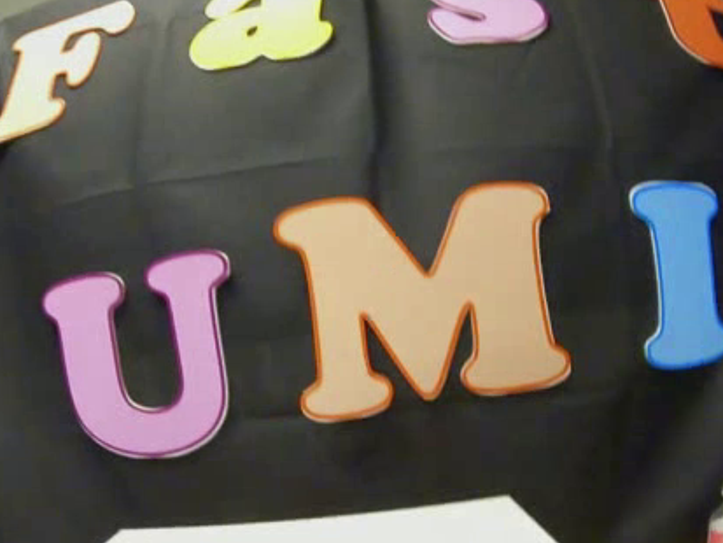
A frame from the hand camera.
(1) Say how far the spot at (557, 86) is from the spot at (531, 338).
A: 205 mm
B: 142 mm
C: 295 mm
D: 426 mm
Solution: D
(2) I want to know how far the spot at (48, 242) is from the spot at (168, 473).
A: 424 mm
B: 703 mm
Solution: A
(3) Give the depth of the spot at (557, 86) relative to the camera.
A: 755 mm
B: 1622 mm
C: 3484 mm
D: 7487 mm
Solution: A
(4) camera to the spot at (48, 242) distance pls
A: 196 mm
B: 745 mm
C: 305 mm
D: 477 mm
Solution: B
